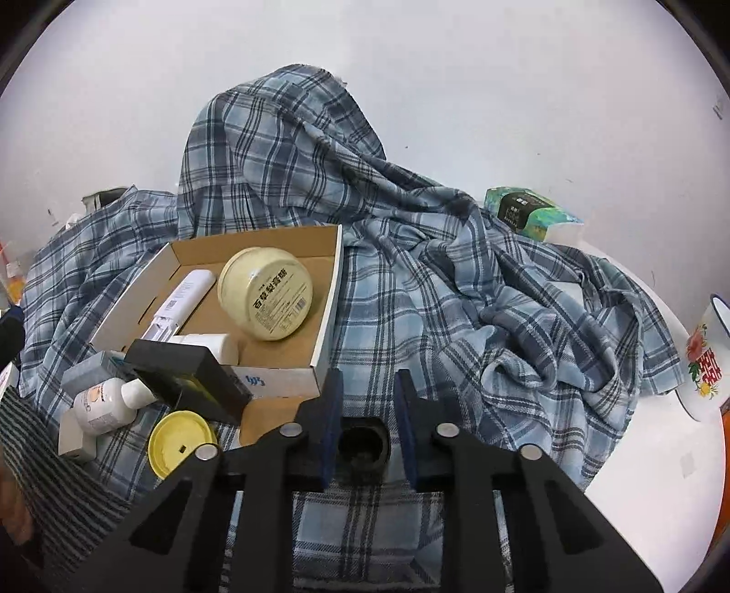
Is point <213, 265> nearer the camera than point <325, 360>, or is it the reverse? -> Point <325, 360>
Of point <306, 279> and point <320, 265>, which is a longer way from the camera? -> Point <320, 265>
please estimate depth for point <446, 303>
Use centimetres. -> 24.5 centimetres
